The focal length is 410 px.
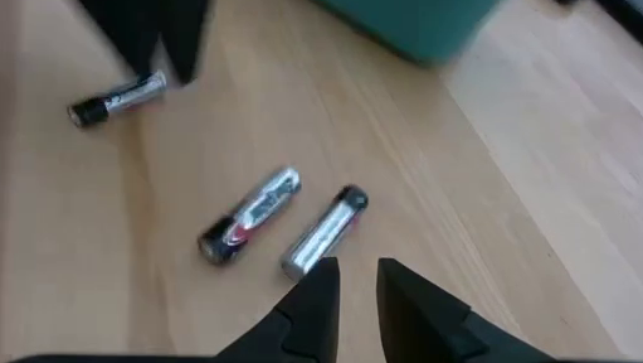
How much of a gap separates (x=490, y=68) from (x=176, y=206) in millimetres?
250

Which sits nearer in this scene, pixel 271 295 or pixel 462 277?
pixel 271 295

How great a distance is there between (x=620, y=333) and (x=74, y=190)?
24.9 cm

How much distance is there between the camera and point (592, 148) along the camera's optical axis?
280 mm

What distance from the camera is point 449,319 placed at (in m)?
0.069

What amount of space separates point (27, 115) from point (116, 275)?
8.4cm

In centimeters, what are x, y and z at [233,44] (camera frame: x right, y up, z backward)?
(-5.0, 7.8, -23.5)

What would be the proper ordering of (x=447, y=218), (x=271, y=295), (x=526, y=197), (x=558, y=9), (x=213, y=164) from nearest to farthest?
(x=271, y=295)
(x=213, y=164)
(x=447, y=218)
(x=526, y=197)
(x=558, y=9)

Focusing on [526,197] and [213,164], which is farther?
[526,197]

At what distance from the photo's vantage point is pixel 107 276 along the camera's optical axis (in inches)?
5.48

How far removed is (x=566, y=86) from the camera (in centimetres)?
32.5

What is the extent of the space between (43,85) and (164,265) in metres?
0.104

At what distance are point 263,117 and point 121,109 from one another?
2.56 inches

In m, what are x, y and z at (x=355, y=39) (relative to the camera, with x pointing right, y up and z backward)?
(0.023, 0.094, -0.275)

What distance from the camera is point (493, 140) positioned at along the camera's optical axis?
0.252 meters

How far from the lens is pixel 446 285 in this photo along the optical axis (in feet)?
0.581

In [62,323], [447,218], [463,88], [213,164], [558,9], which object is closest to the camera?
[62,323]

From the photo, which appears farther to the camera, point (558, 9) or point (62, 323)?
point (558, 9)

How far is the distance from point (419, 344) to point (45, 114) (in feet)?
0.581

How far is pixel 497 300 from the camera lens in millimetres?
180

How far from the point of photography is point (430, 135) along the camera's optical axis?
23.7 centimetres

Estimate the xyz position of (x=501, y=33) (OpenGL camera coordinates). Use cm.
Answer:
(15.2, 12.5, -34.8)

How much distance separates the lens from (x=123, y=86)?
0.186 metres
